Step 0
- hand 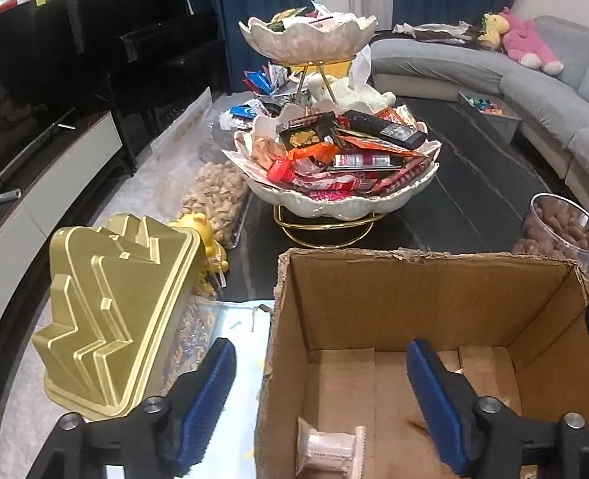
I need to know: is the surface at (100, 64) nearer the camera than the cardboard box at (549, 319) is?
No
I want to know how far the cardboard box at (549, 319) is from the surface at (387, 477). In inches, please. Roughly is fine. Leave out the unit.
8
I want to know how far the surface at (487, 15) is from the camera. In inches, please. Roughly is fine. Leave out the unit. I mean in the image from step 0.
60
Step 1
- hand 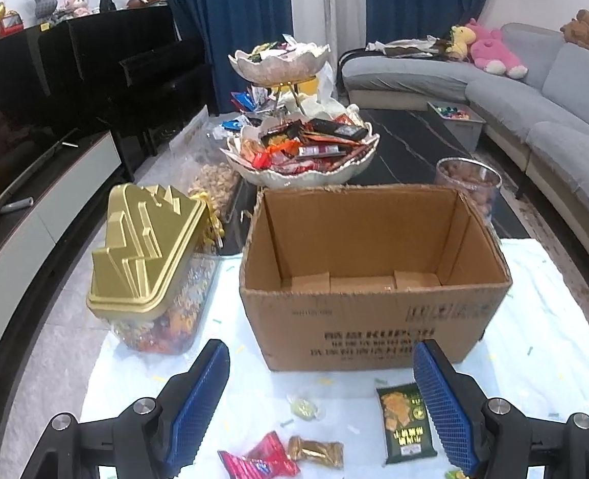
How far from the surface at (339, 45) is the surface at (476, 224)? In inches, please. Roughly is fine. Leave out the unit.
96
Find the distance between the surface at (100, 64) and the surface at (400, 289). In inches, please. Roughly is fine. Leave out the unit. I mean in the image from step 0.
64
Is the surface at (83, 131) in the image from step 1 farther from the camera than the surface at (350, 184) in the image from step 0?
Yes
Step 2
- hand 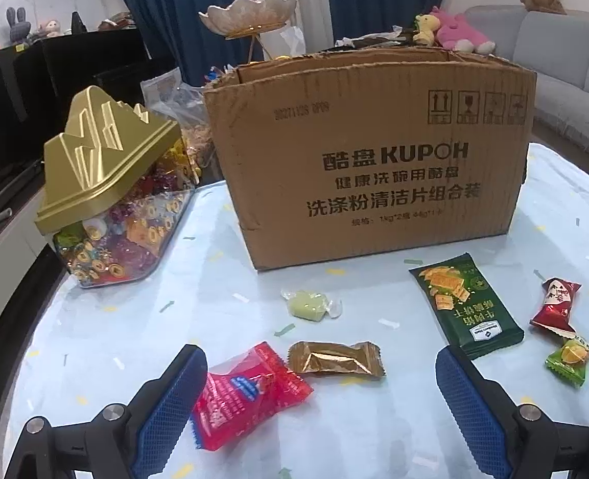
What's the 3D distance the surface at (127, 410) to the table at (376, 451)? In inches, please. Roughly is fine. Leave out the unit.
5
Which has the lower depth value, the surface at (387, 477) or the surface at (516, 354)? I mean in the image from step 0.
surface at (387, 477)
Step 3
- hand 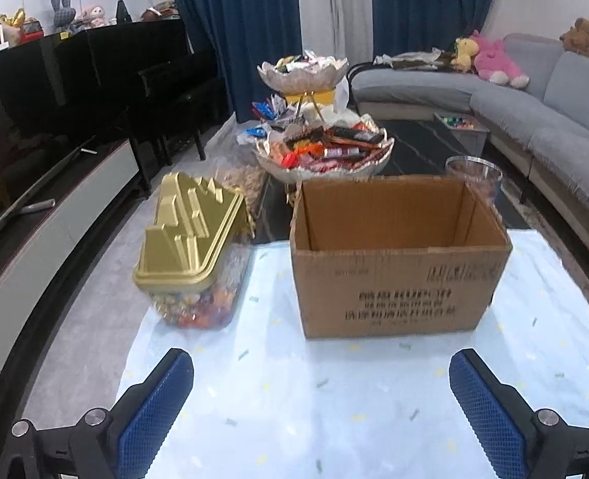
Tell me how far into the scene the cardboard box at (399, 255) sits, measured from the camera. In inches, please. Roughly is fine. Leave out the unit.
11
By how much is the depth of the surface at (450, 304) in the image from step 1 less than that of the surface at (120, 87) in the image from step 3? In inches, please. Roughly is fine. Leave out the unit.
45
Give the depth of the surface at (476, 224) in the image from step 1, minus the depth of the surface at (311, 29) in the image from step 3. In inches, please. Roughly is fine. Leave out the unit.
-71
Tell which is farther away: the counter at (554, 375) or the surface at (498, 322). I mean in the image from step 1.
surface at (498, 322)
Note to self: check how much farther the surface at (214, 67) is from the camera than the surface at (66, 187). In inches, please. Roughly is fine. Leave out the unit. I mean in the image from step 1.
45
